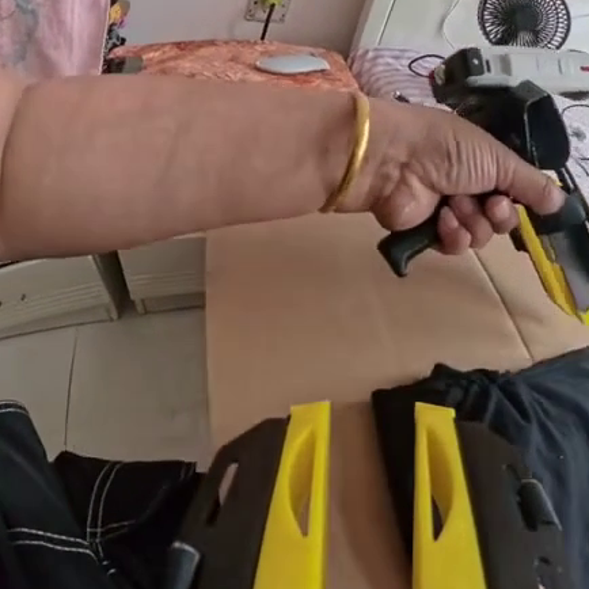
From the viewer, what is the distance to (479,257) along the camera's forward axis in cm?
48.9

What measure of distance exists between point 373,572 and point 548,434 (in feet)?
0.671

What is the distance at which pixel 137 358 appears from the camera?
1285 millimetres

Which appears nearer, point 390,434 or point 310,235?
point 390,434

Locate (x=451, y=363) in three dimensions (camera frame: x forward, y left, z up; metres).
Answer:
(0.357, -0.157, -0.064)

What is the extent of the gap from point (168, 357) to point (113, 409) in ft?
0.833

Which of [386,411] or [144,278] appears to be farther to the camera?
[144,278]

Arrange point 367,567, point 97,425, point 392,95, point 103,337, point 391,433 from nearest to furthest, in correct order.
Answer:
1. point 367,567
2. point 391,433
3. point 392,95
4. point 97,425
5. point 103,337

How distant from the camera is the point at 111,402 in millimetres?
1172

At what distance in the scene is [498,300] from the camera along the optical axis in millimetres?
434

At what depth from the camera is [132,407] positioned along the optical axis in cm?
116.0

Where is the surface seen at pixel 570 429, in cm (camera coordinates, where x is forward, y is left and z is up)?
(29.1, -27.1, -11.9)

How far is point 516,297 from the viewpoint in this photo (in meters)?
0.448

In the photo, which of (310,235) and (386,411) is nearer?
(386,411)

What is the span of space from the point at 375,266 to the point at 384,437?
215 millimetres

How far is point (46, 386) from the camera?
120.5 centimetres

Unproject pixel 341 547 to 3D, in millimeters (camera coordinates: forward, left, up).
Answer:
(235, -29, -183)

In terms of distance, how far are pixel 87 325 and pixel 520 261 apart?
1434 millimetres

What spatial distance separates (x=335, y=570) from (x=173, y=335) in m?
1.219

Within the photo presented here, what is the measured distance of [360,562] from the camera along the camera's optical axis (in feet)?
0.744

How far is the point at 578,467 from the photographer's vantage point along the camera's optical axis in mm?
262

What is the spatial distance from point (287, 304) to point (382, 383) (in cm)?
12.5

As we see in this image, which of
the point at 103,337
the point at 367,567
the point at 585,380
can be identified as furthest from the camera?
the point at 103,337
